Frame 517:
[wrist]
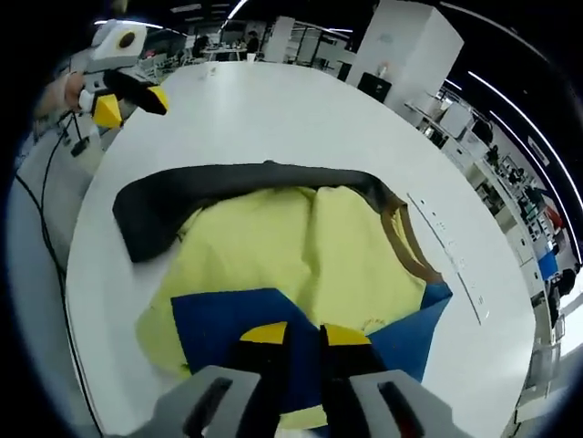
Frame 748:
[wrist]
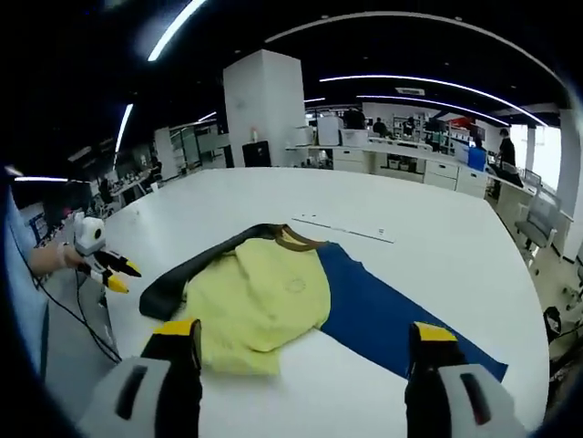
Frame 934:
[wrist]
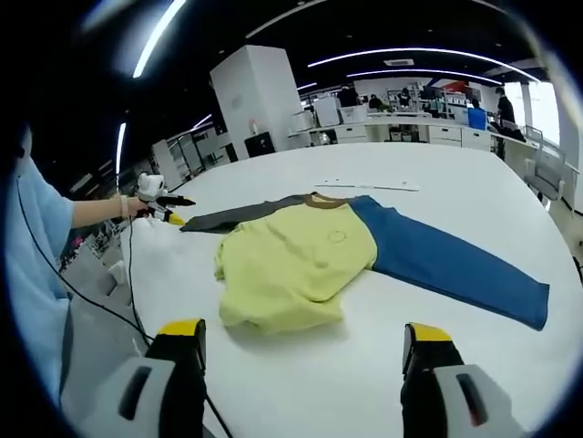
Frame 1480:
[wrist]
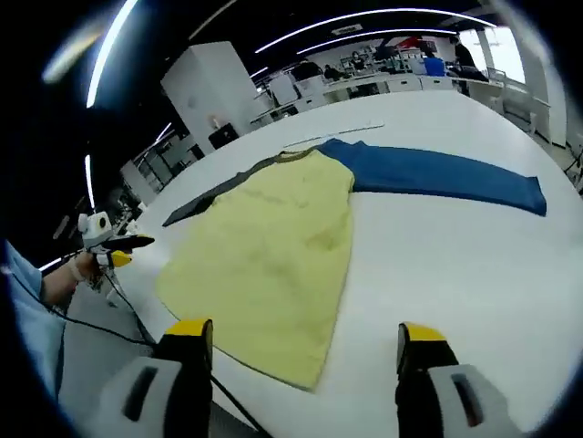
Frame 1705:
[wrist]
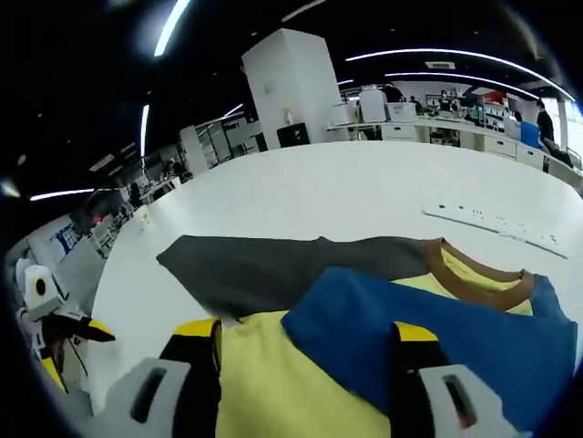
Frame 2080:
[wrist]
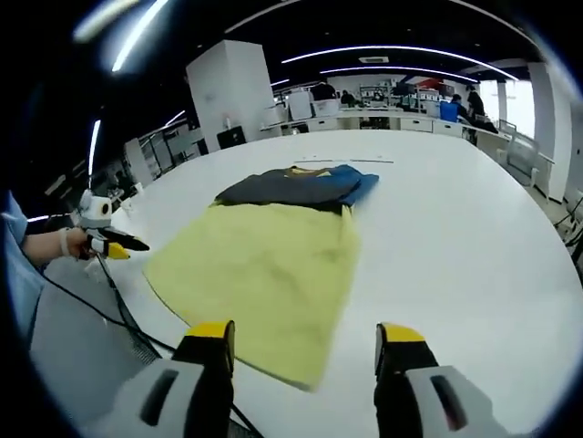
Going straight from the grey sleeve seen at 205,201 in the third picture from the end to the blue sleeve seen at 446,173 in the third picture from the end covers 0.504m.
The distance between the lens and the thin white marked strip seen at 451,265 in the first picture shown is 0.251m.
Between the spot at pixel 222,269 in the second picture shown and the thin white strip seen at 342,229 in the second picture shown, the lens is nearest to the spot at pixel 222,269 in the second picture shown.
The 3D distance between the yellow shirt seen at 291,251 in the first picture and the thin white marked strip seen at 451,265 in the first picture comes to 0.274m.
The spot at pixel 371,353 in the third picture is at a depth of 0.162m.
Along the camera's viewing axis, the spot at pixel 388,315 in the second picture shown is 0.257m out.
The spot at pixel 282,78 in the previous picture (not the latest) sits 1.961m from the camera.
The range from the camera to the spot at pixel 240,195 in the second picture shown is 0.810m.
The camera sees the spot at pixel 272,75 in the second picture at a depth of 2.140m.
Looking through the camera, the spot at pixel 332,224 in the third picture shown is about 0.366m away.
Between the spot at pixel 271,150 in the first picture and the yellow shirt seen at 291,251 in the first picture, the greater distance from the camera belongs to the spot at pixel 271,150 in the first picture.
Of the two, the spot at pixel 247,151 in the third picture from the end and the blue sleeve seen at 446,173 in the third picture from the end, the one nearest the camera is the blue sleeve seen at 446,173 in the third picture from the end.
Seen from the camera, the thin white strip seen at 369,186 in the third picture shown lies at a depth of 0.475m.
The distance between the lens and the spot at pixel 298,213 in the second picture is 0.595m.
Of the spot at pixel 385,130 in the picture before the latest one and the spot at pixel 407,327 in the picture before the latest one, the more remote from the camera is the spot at pixel 385,130 in the picture before the latest one.
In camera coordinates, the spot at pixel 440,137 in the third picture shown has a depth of 1.512m.
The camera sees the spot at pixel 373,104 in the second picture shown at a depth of 5.114m.
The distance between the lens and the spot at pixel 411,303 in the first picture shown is 0.187m.
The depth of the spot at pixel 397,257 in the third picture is 0.254m.
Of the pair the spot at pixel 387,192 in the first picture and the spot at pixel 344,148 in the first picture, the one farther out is the spot at pixel 344,148 in the first picture.
